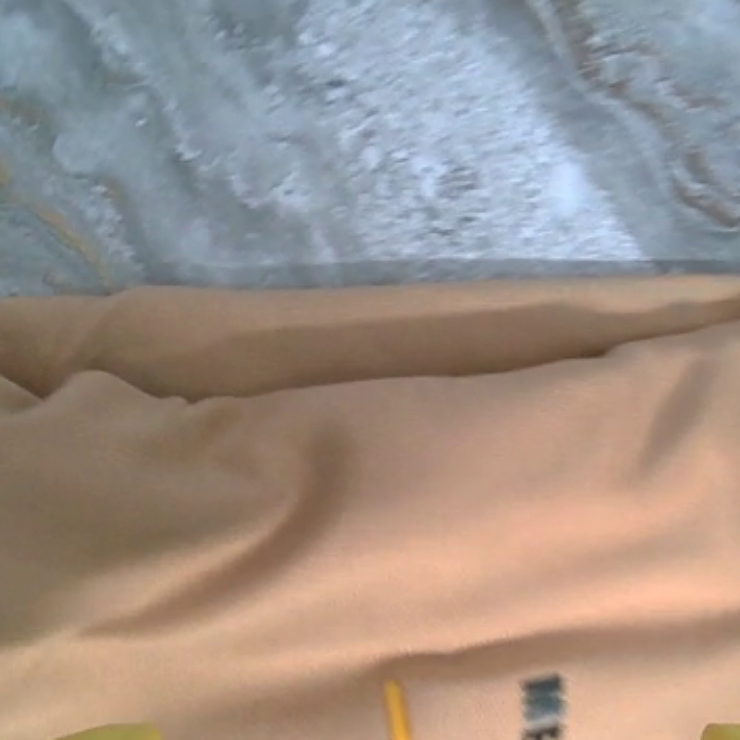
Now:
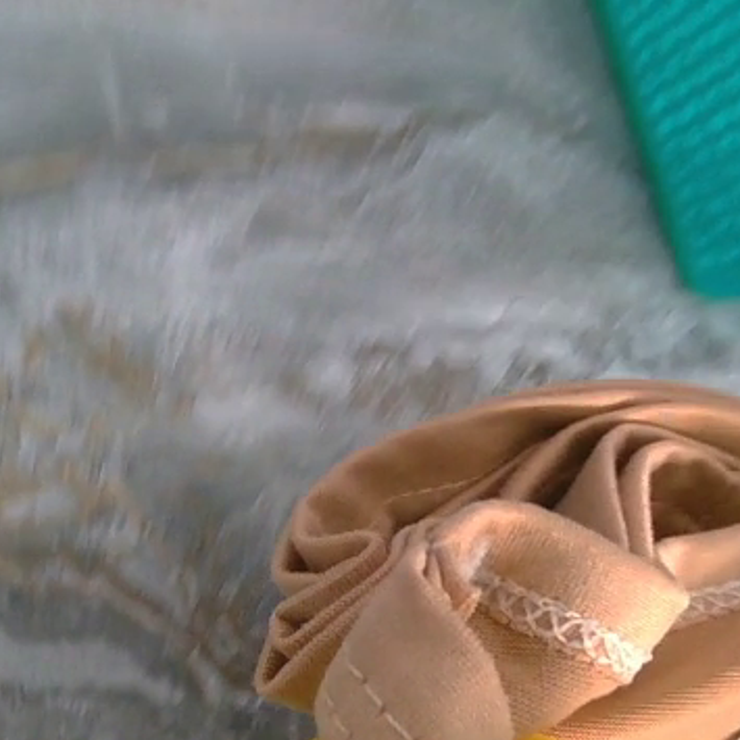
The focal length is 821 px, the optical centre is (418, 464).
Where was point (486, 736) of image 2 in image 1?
moved
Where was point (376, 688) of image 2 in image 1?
moved
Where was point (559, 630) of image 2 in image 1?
moved
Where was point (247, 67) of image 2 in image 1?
out of view
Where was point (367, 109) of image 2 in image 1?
out of view
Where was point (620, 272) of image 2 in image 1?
out of view
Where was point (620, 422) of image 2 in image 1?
moved
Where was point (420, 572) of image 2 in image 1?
moved
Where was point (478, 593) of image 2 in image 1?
moved
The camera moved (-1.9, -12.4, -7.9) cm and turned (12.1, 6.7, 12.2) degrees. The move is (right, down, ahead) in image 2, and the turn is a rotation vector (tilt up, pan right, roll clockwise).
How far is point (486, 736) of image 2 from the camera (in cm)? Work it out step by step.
In image 1: it moved, so can't triangulate
Estimated depth ≈ 6.7 cm
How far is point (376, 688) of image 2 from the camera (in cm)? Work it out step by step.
In image 1: it moved, so can't triangulate
Estimated depth ≈ 7.0 cm
